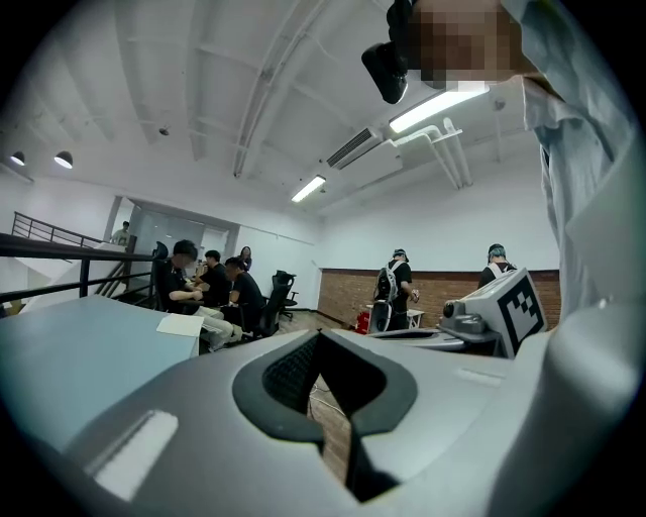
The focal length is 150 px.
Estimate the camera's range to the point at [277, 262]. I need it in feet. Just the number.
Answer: 13.0
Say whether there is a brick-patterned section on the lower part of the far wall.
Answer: Yes, there is.
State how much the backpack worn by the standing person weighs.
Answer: The photo can't show how much the backpack weighs.
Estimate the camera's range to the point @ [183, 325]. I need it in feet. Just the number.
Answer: 2.0
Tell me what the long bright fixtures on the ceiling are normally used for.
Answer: They are normally used to light up the room.
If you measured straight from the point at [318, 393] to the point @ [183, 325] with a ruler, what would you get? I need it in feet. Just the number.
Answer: 4.4
